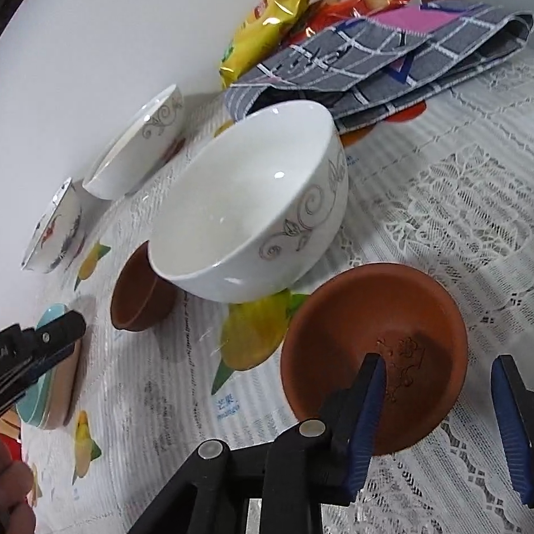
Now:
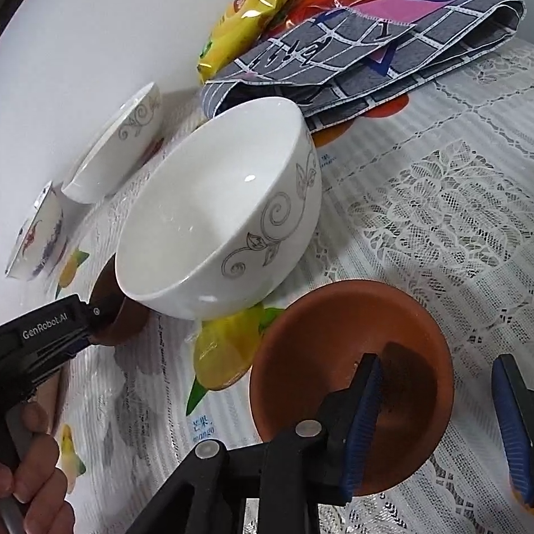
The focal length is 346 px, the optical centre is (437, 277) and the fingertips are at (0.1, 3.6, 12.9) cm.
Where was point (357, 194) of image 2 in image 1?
[379, 192]
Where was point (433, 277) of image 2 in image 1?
[450, 265]
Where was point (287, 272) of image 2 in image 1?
[314, 261]
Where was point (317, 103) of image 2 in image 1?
[340, 107]
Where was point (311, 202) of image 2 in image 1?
[340, 196]
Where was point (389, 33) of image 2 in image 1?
[407, 43]
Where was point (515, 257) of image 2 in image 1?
[525, 248]
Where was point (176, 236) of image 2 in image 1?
[211, 224]
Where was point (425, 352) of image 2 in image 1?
[442, 331]
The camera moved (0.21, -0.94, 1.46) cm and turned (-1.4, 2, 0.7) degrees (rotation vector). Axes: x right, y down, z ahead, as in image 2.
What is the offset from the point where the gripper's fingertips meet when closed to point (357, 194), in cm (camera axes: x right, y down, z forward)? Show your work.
Match in image 1: (379, 192)
Lens distortion: small
Corrected for the turn = (379, 192) rotated by (1.4, -2, -0.7) degrees = (365, 183)
Parallax in y = 183 - 194 = -11 px
Pixels from centre = 183 - 277 = -94 px
Depth = (focal length · move down - pixels from centre · move ahead) / parallax = (346 · (-0.94) - (-94) · 1.46) / (-11) = (-325.24 - (-137.24)) / (-11) = -188 / (-11) = 17.1 cm
Right of the camera ≈ -4.1 cm
Down from the camera ≈ -4.2 cm
From the fingertips = (right, down, depth) - fingertips = (-4.1, -4.2, 17.1) - (0.1, 3.6, 12.9) = (-4.2, -7.8, 4.2) cm
Would closing now pinch that exact spot? no
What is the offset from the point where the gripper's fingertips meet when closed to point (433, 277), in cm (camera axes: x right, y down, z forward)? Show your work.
Match in image 1: (450, 265)
Lens distortion: small
Corrected for the turn = (450, 265) rotated by (1.4, -2, -0.7) degrees = (438, 256)
Parallax in y = 256 - 277 = -21 px
Pixels from centre = 256 - 277 = -21 px
Depth = (focal length · move down - pixels from centre · move ahead) / parallax = (346 · (-0.94) - (-21) · 1.46) / (-21) = (-325.24 - (-30.66)) / (-21) = -294.58 / (-21) = 14.0 cm
Right of the camera = (x - centre x) · depth / focal length = (433 - 437) · 14.0 / 346 = -0.2 cm
Down from the camera = (y - centre y) · depth / focal length = (277 - 277) · 14.0 / 346 = 0.0 cm
From the fingertips = (right, down, depth) - fingertips = (-0.2, 0.0, 14.0) - (0.1, 3.6, 12.9) = (-0.3, -3.6, 1.1) cm
Would closing now pinch that exact spot? no
